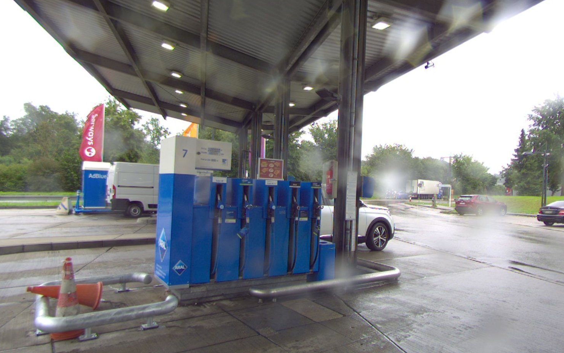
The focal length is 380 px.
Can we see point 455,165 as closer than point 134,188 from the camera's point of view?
No

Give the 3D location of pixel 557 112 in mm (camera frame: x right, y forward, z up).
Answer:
(34647, 47593, 7757)

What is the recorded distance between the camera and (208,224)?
4886mm

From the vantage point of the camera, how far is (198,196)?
506 centimetres

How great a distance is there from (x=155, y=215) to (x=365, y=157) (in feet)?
251

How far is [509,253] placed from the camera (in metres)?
8.82

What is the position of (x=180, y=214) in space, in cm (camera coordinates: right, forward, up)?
(-125, 462, -45)

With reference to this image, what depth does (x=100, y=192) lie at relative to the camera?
1892 centimetres

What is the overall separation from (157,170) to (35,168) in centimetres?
4040

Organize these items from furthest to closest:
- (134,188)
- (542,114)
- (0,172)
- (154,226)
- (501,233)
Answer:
1. (542,114)
2. (0,172)
3. (134,188)
4. (501,233)
5. (154,226)

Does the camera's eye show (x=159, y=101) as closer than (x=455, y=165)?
Yes

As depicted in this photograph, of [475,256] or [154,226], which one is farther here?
[475,256]

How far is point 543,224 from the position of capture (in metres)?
20.2

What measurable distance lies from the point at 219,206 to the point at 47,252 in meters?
5.05

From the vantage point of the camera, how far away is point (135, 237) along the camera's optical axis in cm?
927

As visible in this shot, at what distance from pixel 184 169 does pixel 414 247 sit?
6.76m

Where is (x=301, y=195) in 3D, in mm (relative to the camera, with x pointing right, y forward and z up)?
(309, 5808, -277)

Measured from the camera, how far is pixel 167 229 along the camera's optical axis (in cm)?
452

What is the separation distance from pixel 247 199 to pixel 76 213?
16.2 m

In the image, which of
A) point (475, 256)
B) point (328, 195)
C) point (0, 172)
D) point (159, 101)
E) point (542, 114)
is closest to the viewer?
point (328, 195)

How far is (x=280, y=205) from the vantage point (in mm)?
5450

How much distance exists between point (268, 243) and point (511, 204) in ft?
133

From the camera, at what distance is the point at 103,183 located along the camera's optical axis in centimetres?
1902
